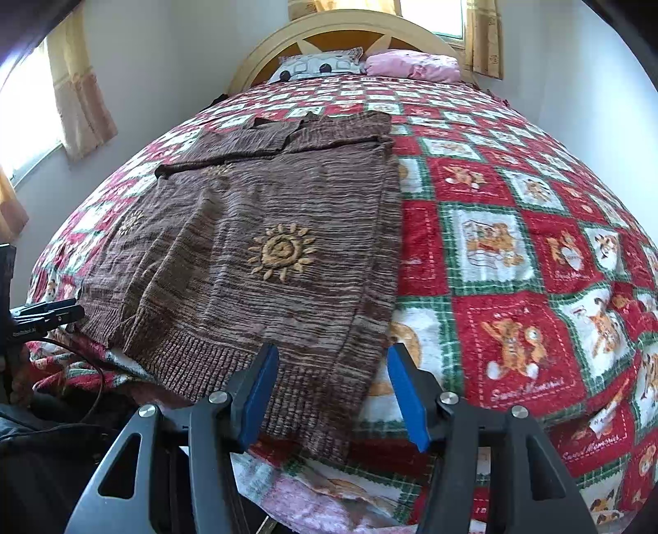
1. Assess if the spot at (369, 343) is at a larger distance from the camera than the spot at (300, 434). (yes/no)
yes
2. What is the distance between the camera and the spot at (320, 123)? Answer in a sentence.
From the viewpoint of this photo, the spot at (320, 123) is 0.388 metres away.
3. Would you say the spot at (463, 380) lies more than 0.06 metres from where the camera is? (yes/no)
yes
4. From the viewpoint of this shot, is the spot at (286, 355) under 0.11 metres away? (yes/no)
no
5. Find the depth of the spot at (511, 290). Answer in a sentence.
The depth of the spot at (511, 290) is 0.154 metres.
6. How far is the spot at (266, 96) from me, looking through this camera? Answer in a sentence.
In this image, the depth of the spot at (266, 96) is roughly 0.828 metres.
